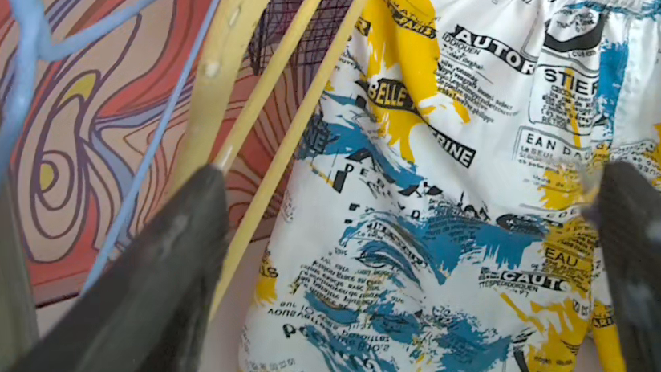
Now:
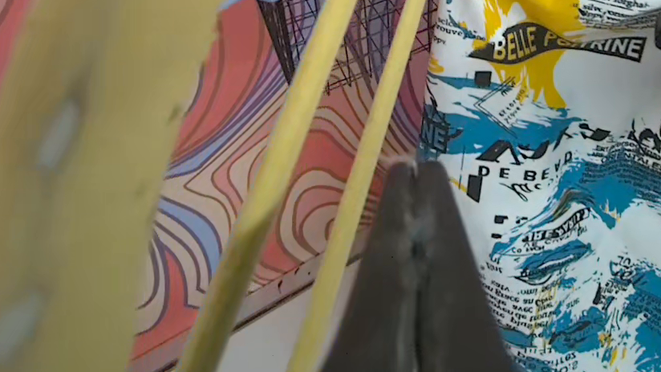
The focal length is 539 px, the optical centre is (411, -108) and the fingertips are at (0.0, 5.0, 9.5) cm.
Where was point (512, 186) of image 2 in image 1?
[368, 183]
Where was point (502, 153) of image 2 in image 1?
[365, 158]
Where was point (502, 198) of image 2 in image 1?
[359, 190]
